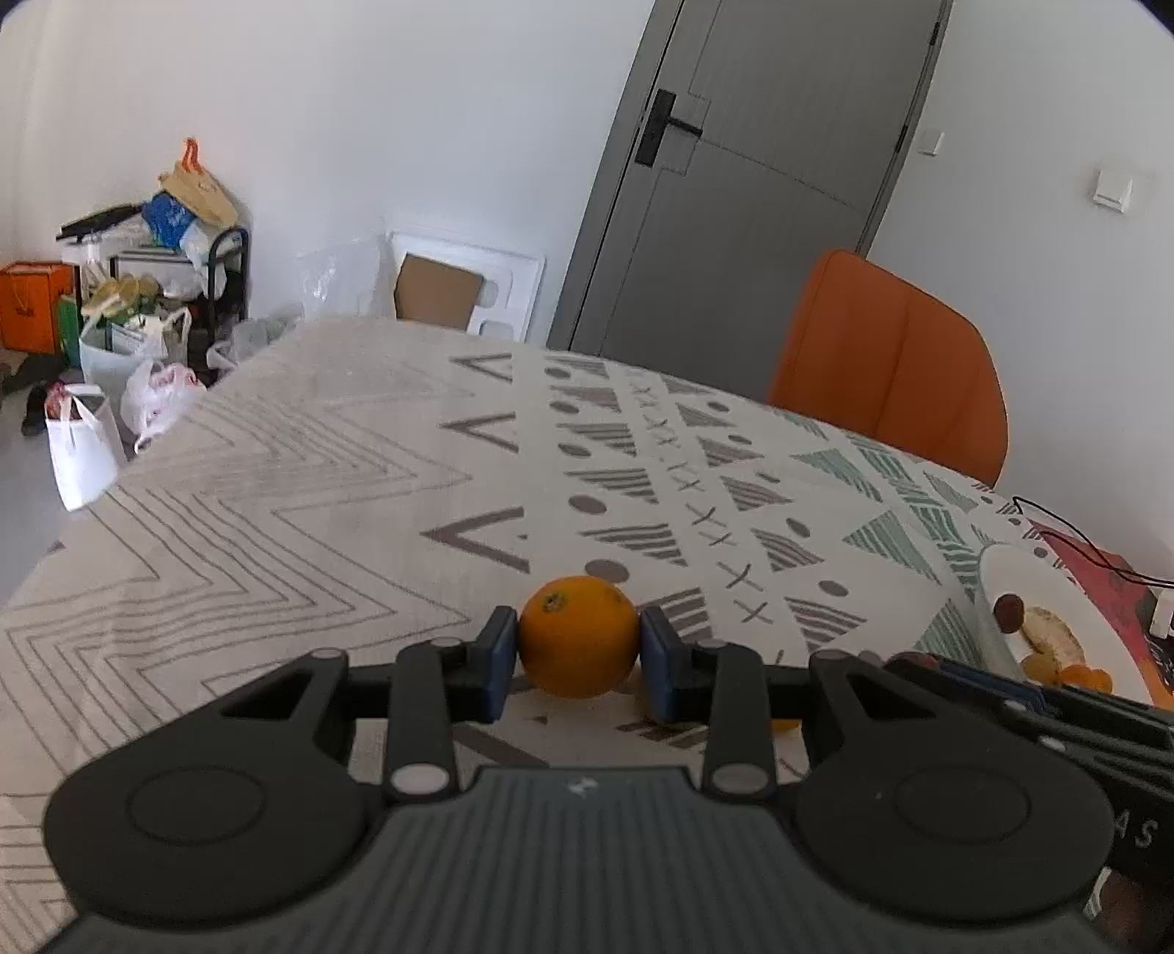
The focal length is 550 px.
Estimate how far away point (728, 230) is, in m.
1.437
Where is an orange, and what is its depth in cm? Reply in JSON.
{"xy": [577, 627], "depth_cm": 13.0}
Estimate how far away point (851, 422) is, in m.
0.698
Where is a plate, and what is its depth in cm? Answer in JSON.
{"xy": [1009, 568], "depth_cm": 28.3}
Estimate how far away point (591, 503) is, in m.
0.260
